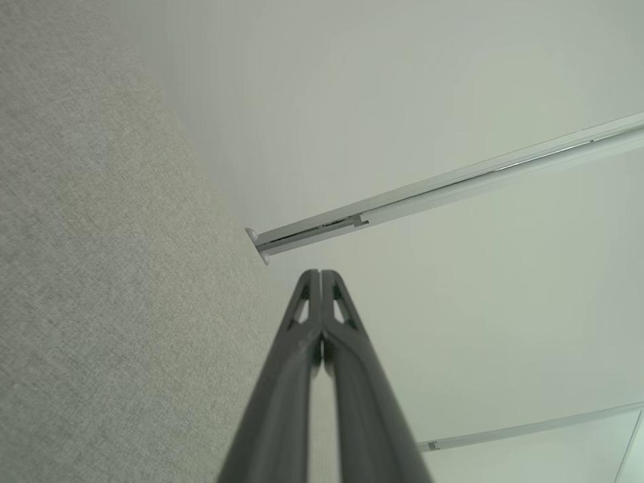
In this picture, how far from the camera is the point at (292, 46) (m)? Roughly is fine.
0.62 meters
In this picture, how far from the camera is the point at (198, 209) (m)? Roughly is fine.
0.33 meters
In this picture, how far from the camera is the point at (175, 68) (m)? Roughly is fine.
0.64 meters
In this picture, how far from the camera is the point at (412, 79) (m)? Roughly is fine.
0.64 meters
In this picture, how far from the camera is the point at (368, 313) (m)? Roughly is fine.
0.92 meters
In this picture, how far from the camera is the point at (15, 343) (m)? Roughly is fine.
0.14 meters
